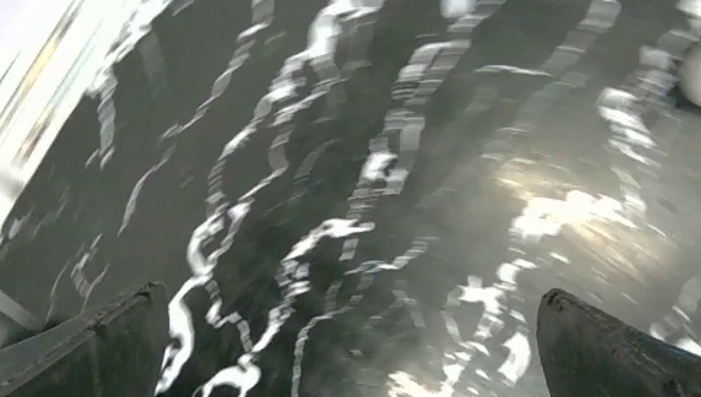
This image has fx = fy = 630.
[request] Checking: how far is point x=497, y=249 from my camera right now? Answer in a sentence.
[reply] From the viewpoint of this photo, point x=497, y=249 is 33.4 centimeters away.
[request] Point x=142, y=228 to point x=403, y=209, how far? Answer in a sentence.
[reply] The direct distance between point x=142, y=228 and point x=403, y=209 works out to 14.5 centimeters.
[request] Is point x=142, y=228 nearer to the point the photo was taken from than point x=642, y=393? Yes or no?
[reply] No
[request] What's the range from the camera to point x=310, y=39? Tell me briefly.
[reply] The image puts point x=310, y=39 at a depth of 34.5 centimeters.
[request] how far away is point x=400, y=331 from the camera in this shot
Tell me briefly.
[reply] Point x=400, y=331 has a depth from the camera of 33.7 centimeters.
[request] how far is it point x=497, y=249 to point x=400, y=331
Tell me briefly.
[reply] The distance separating point x=497, y=249 and point x=400, y=331 is roughly 6.8 centimeters.
